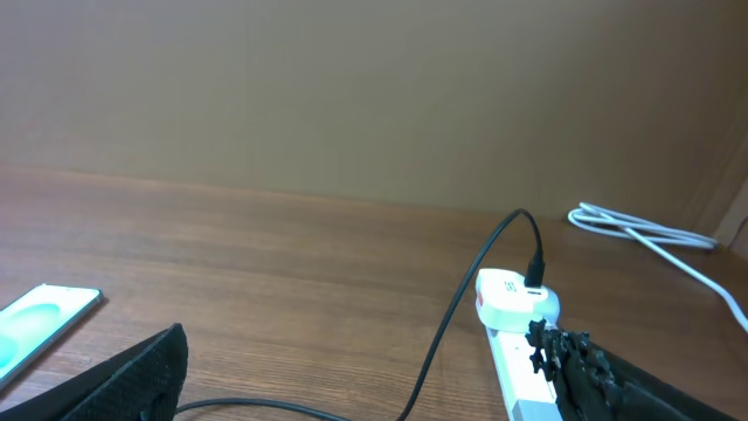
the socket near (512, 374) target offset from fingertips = 4.4 inches to the right, 6.8 inches down, 5.8 inches forward
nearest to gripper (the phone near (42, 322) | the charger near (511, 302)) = The charger
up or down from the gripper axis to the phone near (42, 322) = Down
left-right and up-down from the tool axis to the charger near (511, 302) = 4.8 inches to the right, 5.5 inches down
